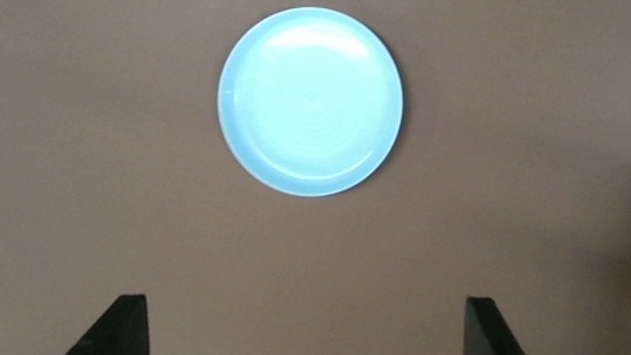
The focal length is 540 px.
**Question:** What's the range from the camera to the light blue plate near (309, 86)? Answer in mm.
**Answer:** The z-distance from the camera to the light blue plate near (309, 86) is 537 millimetres.

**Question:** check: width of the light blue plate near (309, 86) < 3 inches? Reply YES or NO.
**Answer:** NO.

